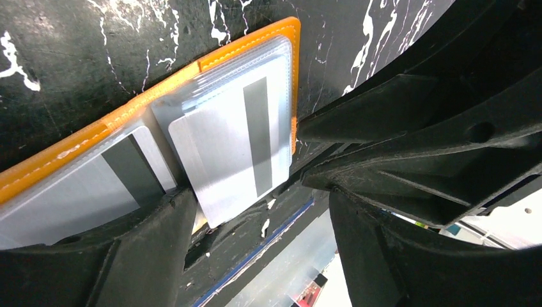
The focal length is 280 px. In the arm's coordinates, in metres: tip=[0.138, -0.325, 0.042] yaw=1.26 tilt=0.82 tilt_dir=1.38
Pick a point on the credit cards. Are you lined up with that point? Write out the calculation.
Credit cards: pixel (224, 147)
Spot straight below the gripper: (245, 177)
Error right in the picture: about -0.010 m
Error up in the picture: about 0.029 m
Picture right, in the arm's axes = (cos(yaw), sin(yaw)) = (cos(1.26), sin(1.26)) = (0.306, 0.952)
Picture up, in the arm's axes = (-sin(yaw), cos(yaw)) = (-0.952, 0.306)
Move = error right * picture right + error up * picture up = -0.010 * (0.306, 0.952) + 0.029 * (-0.952, 0.306) = (-0.031, -0.001) m
Goal = tip + move = (0.138, -0.325) + (-0.031, -0.001) = (0.107, -0.326) m
Length of the move = sqrt((-0.031)^2 + (-0.001)^2) = 0.031 m
Lined up (within 0.02 m)? 0.031 >= 0.02, so no
